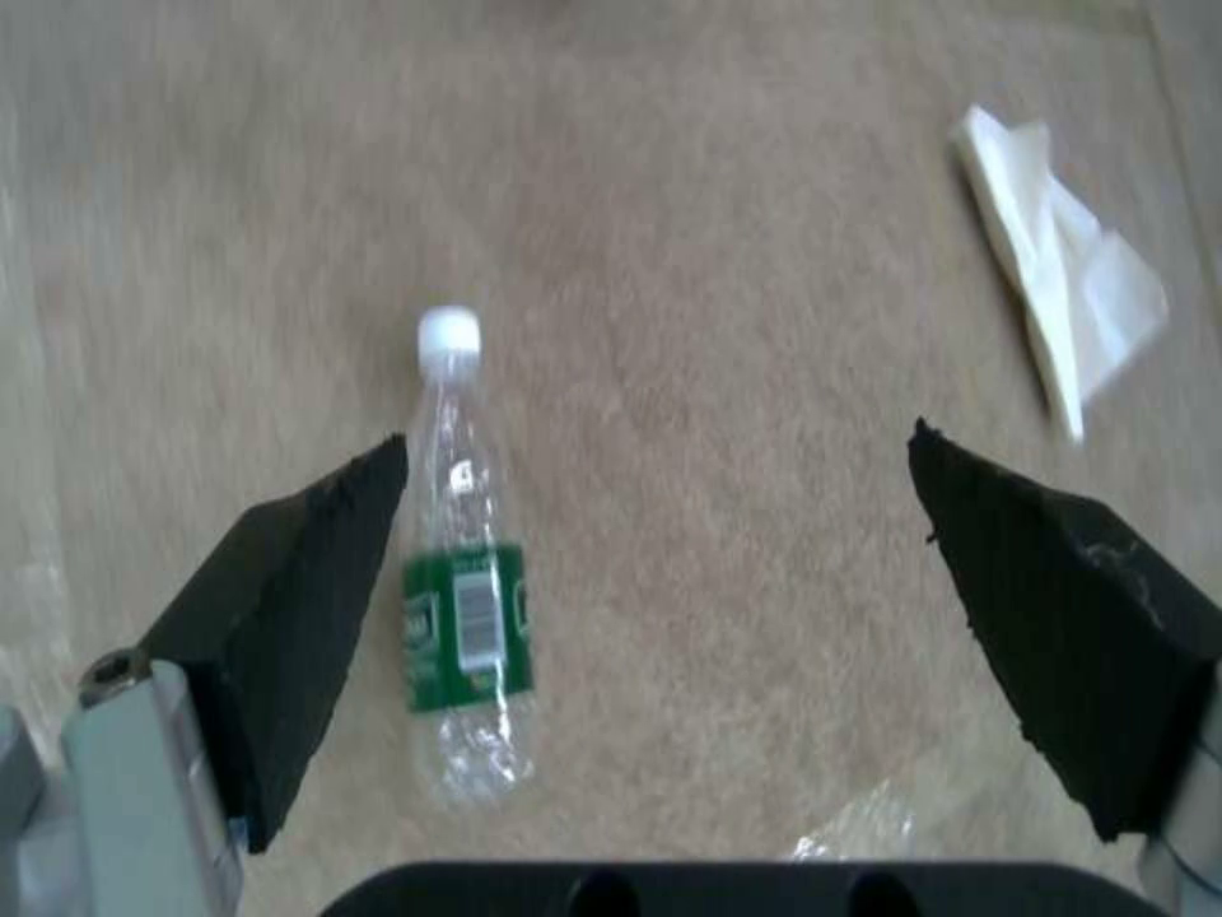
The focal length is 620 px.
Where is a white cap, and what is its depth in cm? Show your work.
Position in the image: (447, 329)
Edges: (418, 339), (479, 327)
Apparent size = sqrt((479 - 418)**2 + (339 - 327)**2) = 62 px
Real size ~ 3.1 cm
Depth = focal length * real size / apparent size = 620 * 3.1 / 62 = 31.0 cm
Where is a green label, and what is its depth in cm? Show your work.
Position in the image: (465, 596)
Edges: (403, 634), (527, 621)
Apparent size = sqrt((527 - 403)**2 + (634 - 621)**2) = 125 px
Real size ~ 5.7 cm
Depth = focal length * real size / apparent size = 620 * 5.7 / 125 = 28.3 cm
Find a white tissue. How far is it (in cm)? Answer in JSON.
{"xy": [1096, 301], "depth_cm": 60.1}
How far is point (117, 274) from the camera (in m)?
0.280
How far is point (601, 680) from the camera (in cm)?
36.1
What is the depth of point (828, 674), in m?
0.440
